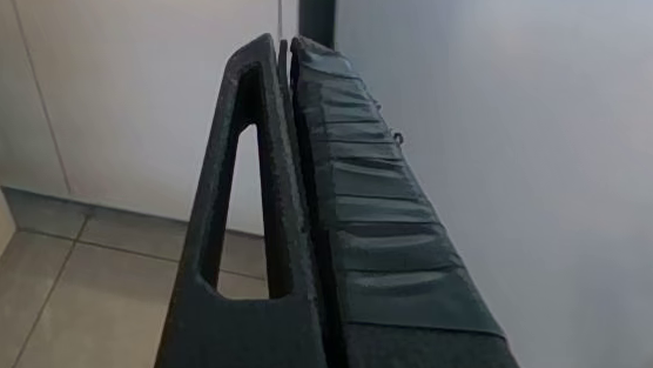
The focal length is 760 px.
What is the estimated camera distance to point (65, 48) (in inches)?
32.31

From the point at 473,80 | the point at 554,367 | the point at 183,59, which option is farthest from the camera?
the point at 554,367

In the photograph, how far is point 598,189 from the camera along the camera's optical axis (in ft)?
2.389

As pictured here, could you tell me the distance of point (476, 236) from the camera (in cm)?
81.2

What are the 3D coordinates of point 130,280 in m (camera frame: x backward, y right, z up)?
(-1.057, -0.279, -0.136)

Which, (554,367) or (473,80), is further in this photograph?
(554,367)

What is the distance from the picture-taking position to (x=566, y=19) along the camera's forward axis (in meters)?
0.599

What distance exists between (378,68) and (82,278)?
59.5cm

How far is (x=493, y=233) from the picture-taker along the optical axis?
0.801 meters

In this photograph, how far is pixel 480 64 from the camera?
64.4cm

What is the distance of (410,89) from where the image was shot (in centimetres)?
67.7

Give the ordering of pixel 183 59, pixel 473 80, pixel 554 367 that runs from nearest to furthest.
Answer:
pixel 473 80 → pixel 183 59 → pixel 554 367

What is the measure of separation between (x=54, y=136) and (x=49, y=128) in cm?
1.4

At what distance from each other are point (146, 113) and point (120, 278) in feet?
0.957

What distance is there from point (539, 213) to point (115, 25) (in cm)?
47.4

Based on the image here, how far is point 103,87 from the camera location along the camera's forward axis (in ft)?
2.821

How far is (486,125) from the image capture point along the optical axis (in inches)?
27.26

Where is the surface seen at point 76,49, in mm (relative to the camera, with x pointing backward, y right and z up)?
(-821, -286, 151)

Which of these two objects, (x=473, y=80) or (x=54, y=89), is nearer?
(x=473, y=80)

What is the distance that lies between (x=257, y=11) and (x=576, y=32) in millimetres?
299

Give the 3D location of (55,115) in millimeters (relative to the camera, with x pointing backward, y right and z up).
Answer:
(-912, -343, 84)

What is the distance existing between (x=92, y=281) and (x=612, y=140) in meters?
0.705
